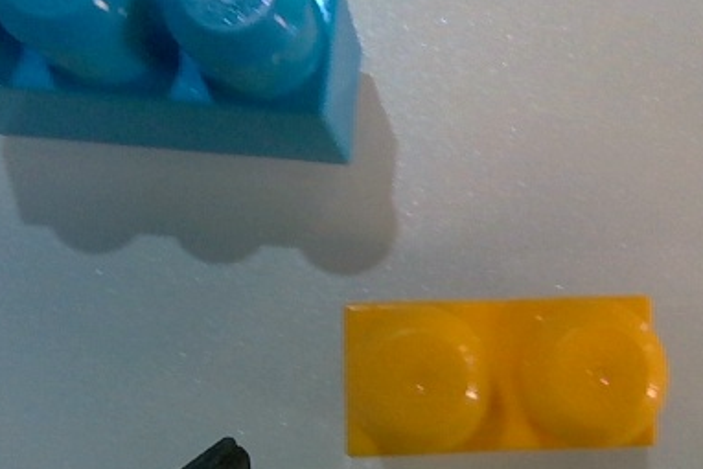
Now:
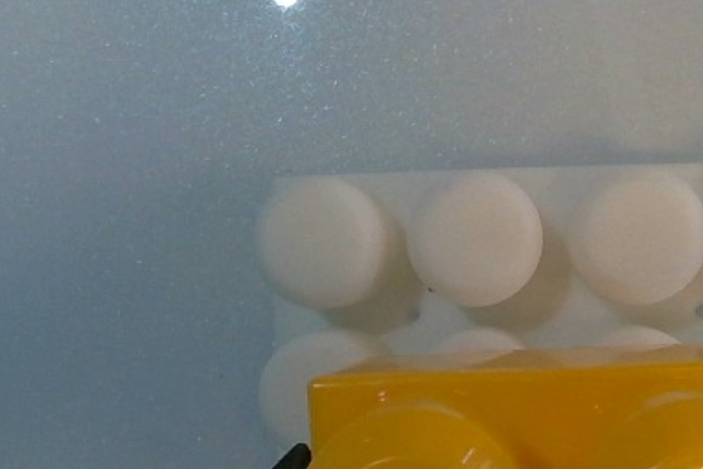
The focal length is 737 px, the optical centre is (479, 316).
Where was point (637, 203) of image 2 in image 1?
out of view
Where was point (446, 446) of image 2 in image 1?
moved
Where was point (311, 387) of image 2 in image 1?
moved
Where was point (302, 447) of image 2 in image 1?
on the gripper
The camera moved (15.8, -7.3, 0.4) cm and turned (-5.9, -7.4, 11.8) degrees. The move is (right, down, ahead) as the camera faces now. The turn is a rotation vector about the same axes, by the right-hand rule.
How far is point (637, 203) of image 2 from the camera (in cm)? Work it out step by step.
In image 1: out of view, so can't triangulate
Depth by eye ≈ 13.6 cm
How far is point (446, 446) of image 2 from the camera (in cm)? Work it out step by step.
In image 1: it moved, so can't triangulate
Depth by eye ≈ 7.8 cm
